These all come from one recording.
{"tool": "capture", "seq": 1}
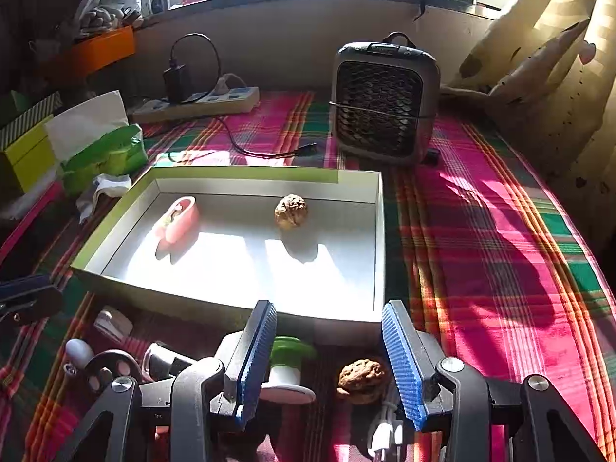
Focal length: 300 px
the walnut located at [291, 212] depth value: 24.0 cm
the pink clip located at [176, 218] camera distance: 24.3 cm
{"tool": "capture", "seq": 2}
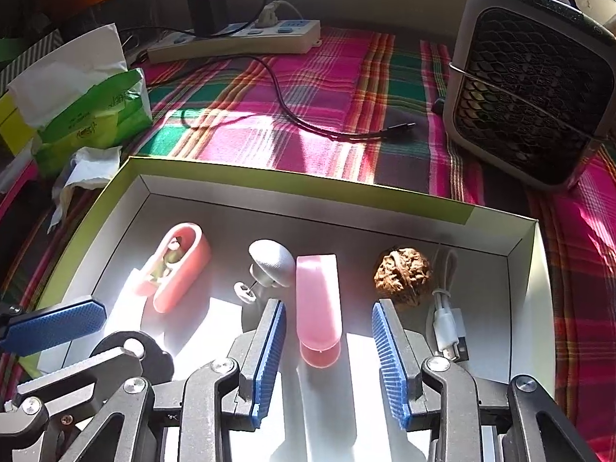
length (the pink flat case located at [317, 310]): 4.9 cm
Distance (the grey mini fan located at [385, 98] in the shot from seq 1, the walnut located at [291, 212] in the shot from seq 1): 15.3 cm
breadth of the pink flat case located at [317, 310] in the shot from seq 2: 1.7 cm
